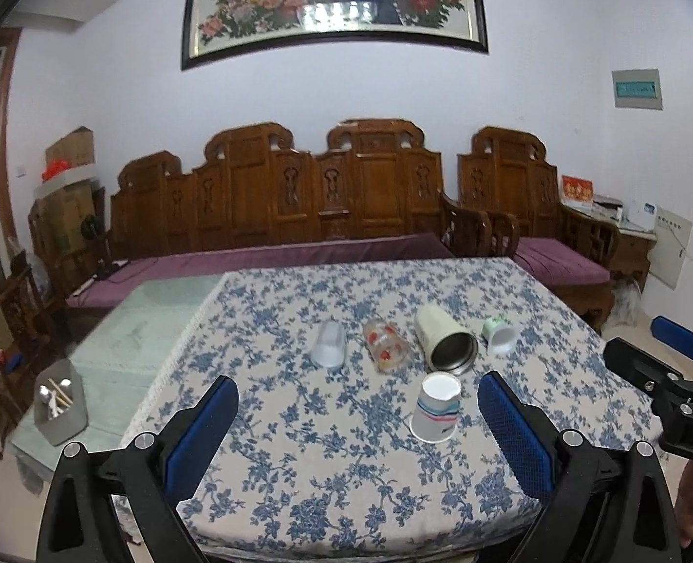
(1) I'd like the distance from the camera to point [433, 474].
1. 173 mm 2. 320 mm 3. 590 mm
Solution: 2. 320 mm
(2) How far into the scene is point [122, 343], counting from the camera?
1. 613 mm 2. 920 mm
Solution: 1. 613 mm
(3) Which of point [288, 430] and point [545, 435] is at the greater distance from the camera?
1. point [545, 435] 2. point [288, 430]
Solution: 2. point [288, 430]
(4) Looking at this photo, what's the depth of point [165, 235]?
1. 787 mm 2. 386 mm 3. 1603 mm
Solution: 3. 1603 mm
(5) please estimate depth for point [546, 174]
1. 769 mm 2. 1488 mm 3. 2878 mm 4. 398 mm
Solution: 2. 1488 mm
